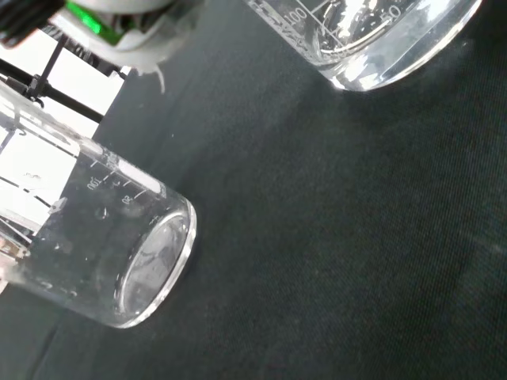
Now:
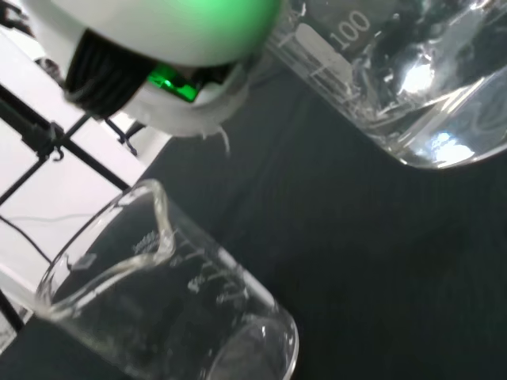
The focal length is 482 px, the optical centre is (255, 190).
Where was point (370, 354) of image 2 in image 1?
[249, 220]
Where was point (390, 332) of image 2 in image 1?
[268, 195]
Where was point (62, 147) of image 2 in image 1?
[44, 97]
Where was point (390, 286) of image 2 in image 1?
[276, 149]
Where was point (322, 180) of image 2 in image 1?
[240, 62]
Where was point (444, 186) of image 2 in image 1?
hidden
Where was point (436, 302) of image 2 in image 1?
[309, 153]
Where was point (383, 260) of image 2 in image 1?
[275, 125]
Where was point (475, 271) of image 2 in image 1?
[347, 110]
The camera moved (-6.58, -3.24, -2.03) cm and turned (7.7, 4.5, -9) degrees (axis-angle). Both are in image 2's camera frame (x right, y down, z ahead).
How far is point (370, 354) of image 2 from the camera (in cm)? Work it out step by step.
Match in image 1: (249, 220)
Lens distortion: small
Without the rotation = (249, 220) rotated by (-7.7, -4.5, 9) degrees = (201, 282)
Parallax in x = 201 − 370 = -169 px
Pixels from centre = 201 − 255 = -54 px
Depth = (focal length × move right − pixels from centre × move ahead) / parallax = (482 × (-6.58) − (-54) × (-2.03)) / (-169) = (-3171.56 − 109.62) / (-169) = -3281.18 / (-169) = 19.4 cm
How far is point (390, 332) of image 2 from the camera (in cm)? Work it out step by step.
Match in image 1: (268, 195)
Lens distortion: small
Without the rotation = (268, 195) rotated by (-7.7, -4.5, 9) degrees = (224, 259)
Parallax in x = 224 − 390 = -166 px
Pixels from centre = 224 − 255 = -31 px
Depth = (focal length × move right − pixels from centre × move ahead) / parallax = (482 × (-6.58) − (-31) × (-2.03)) / (-166) = (-3171.56 − 62.93) / (-166) = -3234.49 / (-166) = 19.5 cm
